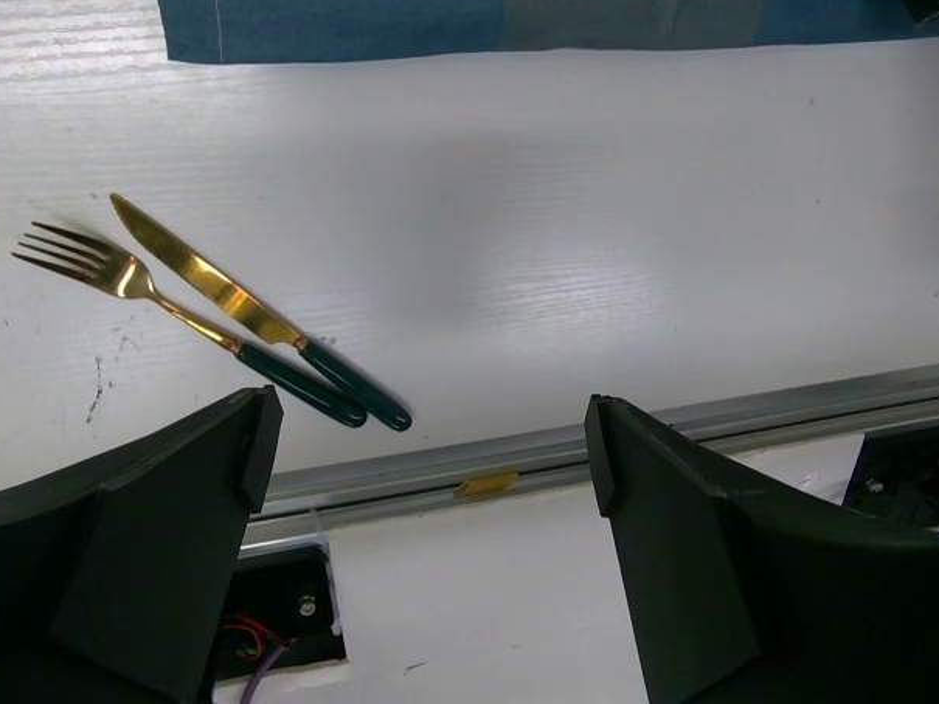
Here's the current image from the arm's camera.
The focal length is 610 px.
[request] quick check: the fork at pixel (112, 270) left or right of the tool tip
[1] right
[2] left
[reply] 2
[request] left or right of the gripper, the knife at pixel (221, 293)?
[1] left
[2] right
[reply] 1
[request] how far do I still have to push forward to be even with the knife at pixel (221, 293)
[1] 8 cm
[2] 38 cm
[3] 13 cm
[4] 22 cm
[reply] 3
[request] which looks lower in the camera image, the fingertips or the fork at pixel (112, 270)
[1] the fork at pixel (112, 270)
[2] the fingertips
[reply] 2
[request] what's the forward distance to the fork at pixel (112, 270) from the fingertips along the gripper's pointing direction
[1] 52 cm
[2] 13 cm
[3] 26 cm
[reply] 2
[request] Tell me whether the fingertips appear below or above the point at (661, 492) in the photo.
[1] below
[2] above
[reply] 2
